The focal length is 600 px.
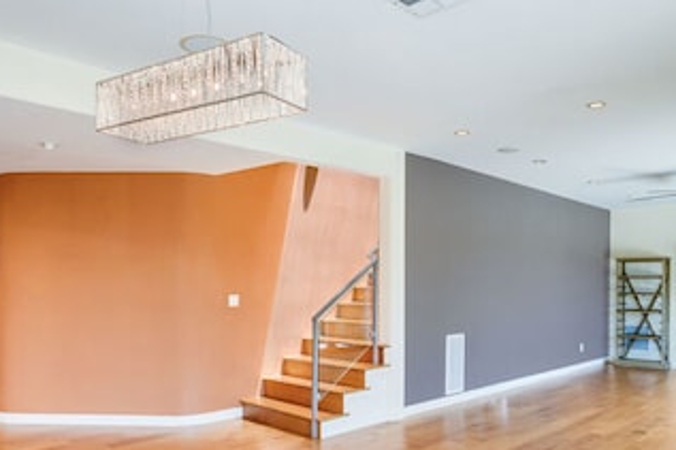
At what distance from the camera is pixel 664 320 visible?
9.66 meters

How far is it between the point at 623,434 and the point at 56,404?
5.35 meters

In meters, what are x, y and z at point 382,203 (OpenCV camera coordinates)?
(0.44, -0.19, 6.16)

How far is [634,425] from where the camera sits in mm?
5797

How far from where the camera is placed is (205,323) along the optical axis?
19.2 ft

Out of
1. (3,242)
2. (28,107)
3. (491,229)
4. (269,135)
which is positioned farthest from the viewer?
(491,229)

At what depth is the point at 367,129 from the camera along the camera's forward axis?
5368 mm

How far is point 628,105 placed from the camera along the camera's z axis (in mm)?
4768

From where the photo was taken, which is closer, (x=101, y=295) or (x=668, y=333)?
(x=101, y=295)

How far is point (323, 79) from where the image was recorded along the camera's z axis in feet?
13.6

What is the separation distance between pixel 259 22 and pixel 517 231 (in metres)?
5.70

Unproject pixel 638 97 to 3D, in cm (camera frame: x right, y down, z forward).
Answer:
(217, -90, 455)

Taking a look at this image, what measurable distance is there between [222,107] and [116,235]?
3.53 metres

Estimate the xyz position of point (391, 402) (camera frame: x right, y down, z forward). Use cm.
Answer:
(53, 179, 591)

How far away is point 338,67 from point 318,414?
3164 millimetres

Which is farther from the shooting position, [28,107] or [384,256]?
[384,256]

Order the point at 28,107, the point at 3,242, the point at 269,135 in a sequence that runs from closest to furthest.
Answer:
the point at 28,107
the point at 269,135
the point at 3,242

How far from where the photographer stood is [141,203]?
229 inches

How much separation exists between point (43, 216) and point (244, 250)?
6.45 feet

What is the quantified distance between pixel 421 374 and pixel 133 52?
169 inches

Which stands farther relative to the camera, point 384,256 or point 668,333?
point 668,333

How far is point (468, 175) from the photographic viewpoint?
725cm

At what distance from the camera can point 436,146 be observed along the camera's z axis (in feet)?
20.0
